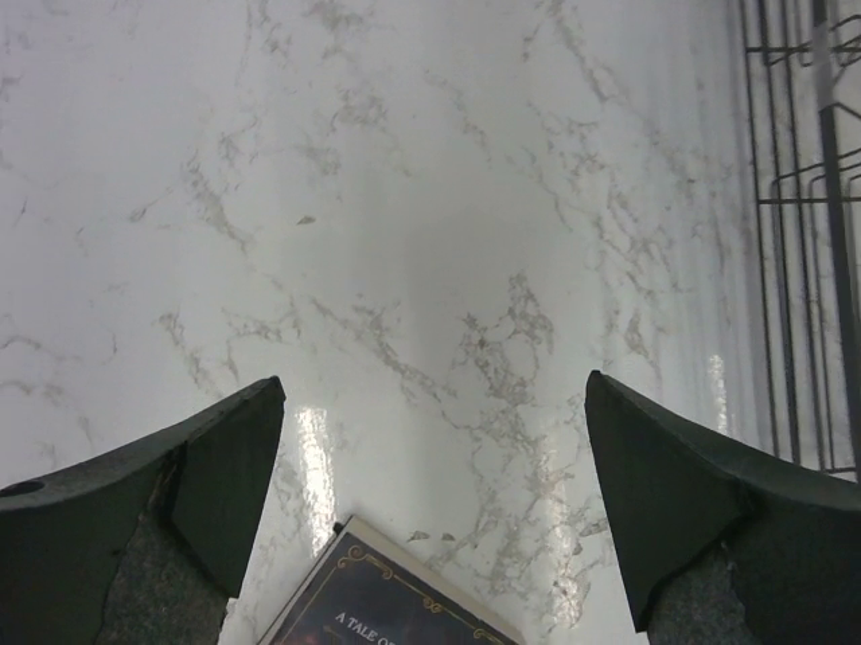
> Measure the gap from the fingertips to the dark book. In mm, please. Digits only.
241
